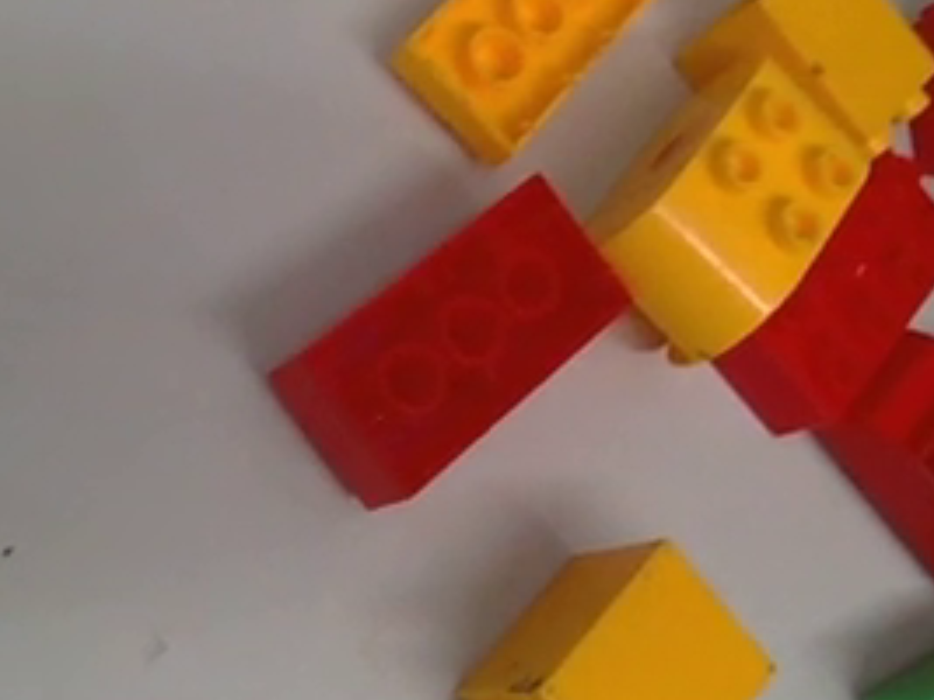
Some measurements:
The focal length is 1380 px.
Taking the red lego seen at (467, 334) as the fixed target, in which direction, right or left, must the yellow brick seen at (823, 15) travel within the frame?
left

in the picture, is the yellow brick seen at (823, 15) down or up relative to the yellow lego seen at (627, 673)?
up

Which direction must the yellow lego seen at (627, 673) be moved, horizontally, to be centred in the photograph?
left

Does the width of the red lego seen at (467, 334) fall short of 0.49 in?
no

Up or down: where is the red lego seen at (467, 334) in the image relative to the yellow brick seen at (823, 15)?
down

